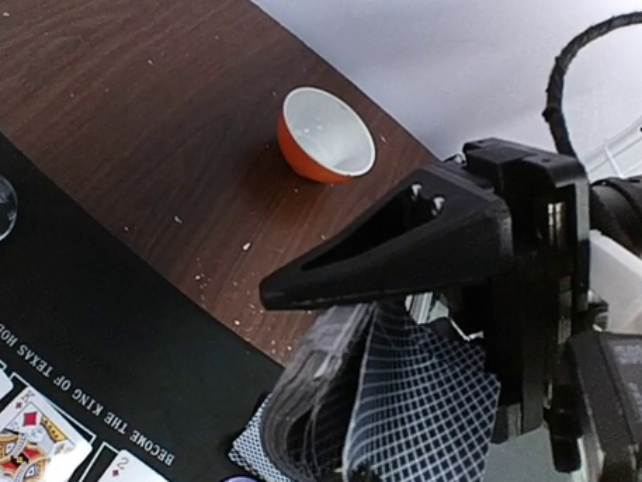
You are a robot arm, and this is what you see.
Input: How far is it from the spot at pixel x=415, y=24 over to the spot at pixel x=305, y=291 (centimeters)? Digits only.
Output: 61.0
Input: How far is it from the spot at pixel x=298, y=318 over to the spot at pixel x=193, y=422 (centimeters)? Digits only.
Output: 14.2
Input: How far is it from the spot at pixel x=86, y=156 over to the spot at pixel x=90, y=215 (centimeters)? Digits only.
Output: 6.4
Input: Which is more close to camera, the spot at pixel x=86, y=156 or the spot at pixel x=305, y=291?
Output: spot at pixel x=305, y=291
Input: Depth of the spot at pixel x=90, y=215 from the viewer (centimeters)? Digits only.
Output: 34.5
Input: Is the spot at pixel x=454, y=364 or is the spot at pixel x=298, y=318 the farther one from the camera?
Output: spot at pixel x=298, y=318
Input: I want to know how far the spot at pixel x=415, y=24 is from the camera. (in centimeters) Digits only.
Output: 63.4
